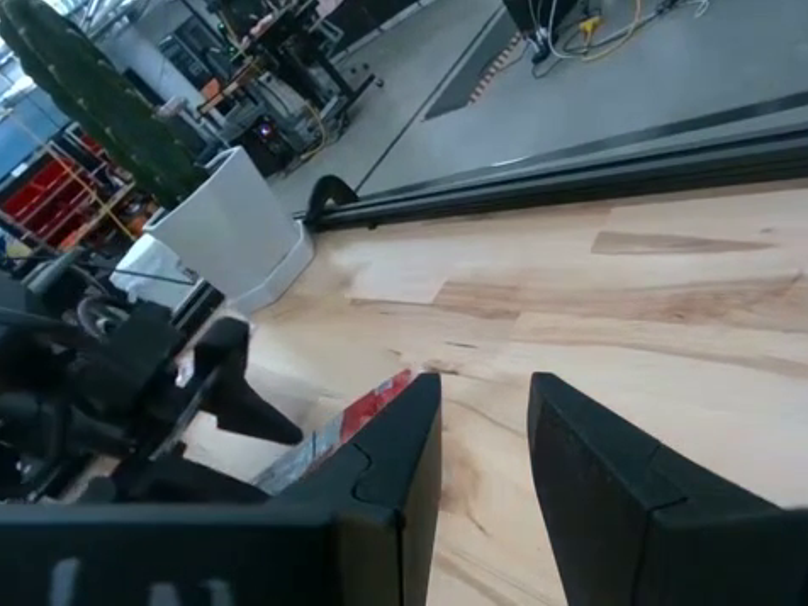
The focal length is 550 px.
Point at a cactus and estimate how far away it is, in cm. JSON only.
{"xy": [67, 65], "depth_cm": 48.9}
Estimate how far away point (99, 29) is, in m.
4.189
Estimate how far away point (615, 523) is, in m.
0.064
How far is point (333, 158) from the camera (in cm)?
447.9
